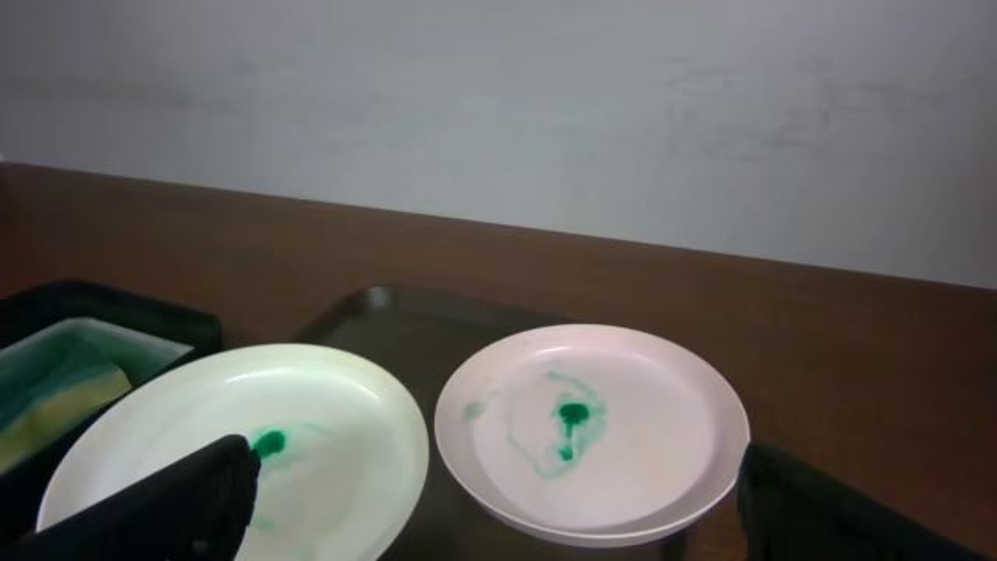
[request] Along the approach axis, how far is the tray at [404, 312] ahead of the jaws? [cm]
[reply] approx. 33.7 centimeters
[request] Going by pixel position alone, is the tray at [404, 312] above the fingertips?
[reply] yes
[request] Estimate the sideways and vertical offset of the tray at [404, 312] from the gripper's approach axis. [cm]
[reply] left 8.5 centimeters, down 15.0 centimeters
